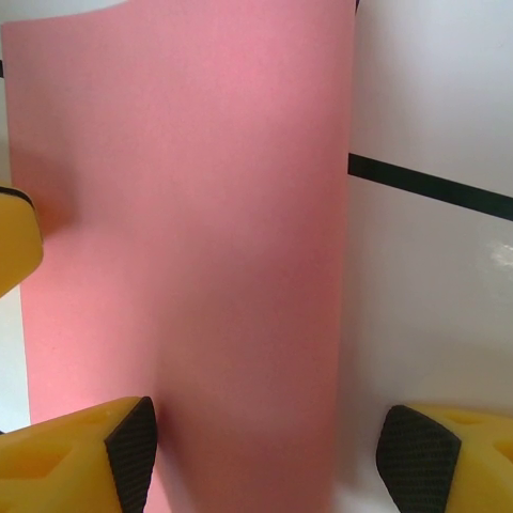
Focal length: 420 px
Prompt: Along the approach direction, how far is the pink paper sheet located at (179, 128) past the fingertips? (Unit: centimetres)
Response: 1.8cm.

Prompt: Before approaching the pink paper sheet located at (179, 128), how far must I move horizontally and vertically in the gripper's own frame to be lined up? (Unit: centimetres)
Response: Left by 2.0cm, up by 5.9cm.

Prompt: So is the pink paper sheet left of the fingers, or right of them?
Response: Left.

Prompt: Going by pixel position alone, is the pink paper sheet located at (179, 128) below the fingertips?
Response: No.

